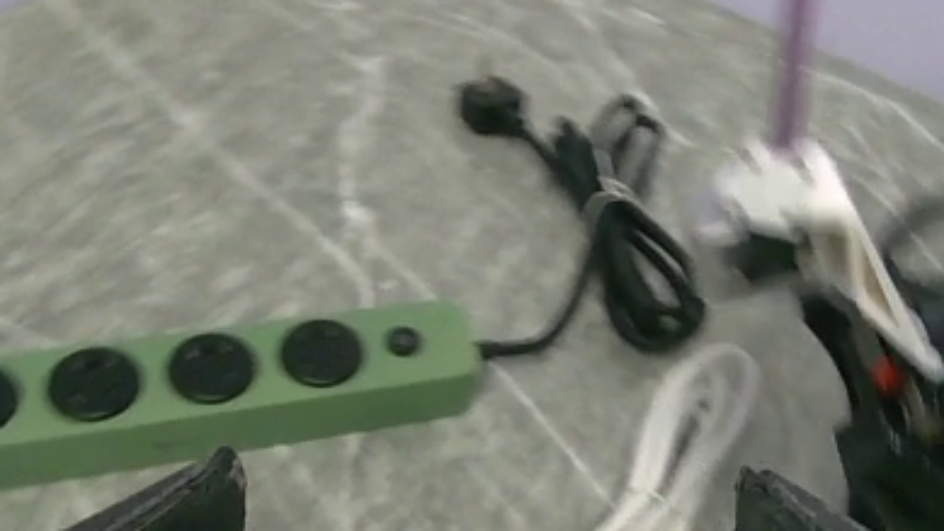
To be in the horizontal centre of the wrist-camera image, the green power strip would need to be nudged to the right.
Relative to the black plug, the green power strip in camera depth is closer.
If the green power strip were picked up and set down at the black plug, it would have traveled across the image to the right.
